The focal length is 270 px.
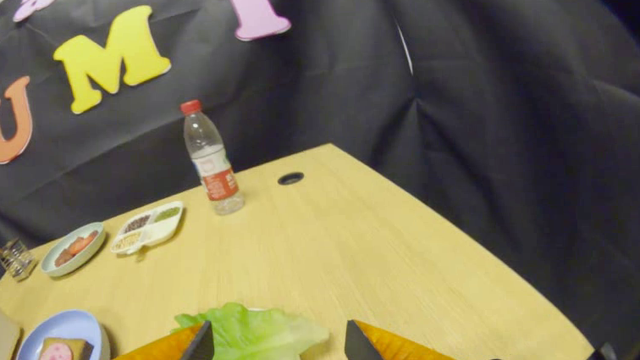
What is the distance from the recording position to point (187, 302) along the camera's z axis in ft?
0.858

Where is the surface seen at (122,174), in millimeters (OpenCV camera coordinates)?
(-600, -33, 677)

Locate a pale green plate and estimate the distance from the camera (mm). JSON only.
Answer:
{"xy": [73, 248], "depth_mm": 418}

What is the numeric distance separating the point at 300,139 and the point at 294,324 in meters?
0.720

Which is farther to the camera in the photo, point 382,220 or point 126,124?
point 126,124

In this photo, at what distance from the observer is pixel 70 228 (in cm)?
62.8

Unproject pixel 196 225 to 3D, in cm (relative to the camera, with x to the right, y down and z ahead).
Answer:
(-21.7, 9.0, 44.1)

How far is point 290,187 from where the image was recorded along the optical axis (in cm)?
50.4

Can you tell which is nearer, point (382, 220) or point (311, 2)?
point (382, 220)

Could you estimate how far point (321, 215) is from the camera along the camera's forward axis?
0.388 meters

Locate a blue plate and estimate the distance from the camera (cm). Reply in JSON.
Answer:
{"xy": [80, 324], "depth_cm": 19.8}

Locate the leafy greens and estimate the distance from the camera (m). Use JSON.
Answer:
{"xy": [245, 347], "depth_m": 0.175}

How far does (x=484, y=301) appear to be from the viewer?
0.613 ft

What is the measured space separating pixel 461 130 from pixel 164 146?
0.870 metres

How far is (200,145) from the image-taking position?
1.386ft

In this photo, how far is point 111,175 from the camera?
662 millimetres

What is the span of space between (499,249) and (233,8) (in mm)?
1150

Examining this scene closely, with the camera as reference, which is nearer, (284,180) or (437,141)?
(284,180)

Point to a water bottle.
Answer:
[212, 161]

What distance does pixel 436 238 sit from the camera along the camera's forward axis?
285 millimetres

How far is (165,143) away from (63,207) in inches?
18.61

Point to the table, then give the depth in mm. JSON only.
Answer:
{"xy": [364, 258], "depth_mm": 284}
